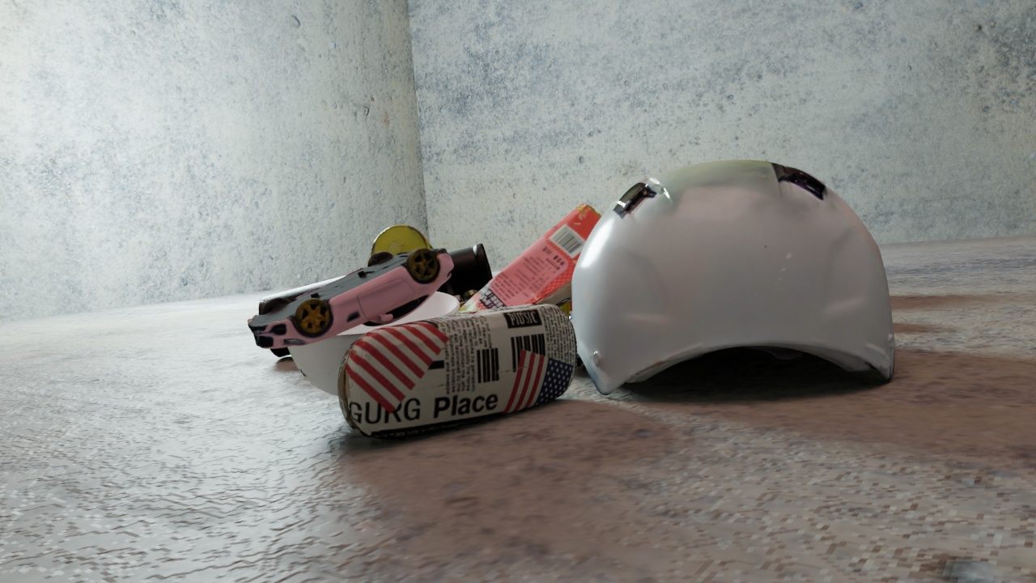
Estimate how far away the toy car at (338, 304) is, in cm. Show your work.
Edges: (254, 337), (454, 267)
True size across the line of sight: about 12.0 cm
Size in pixels = sqrt((454 - 254)^2 + (337 - 267)^2) = 212 px
Focal length: about 740 px
Distance = focal length * true size / size in pixels = 740 * 12.0 / 212 = 41.9 cm
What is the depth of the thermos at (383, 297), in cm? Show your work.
Edges: (253, 336), (486, 257)
True size across the line of sight: about 26.5 cm
Size in pixels = sqrt((486 - 253)^2 + (336 - 257)^2) = 246 px
Distance = focal length * true size / size in pixels = 740 * 26.5 / 246 = 79.7 cm
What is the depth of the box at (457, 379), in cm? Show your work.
Edges: (337, 391), (576, 349)
True size across the line of sight: about 14.3 cm
Size in pixels = sqrt((576 - 337)^2 + (391 - 349)^2) = 243 px
Distance = focal length * true size / size in pixels = 740 * 14.3 / 243 = 43.5 cm
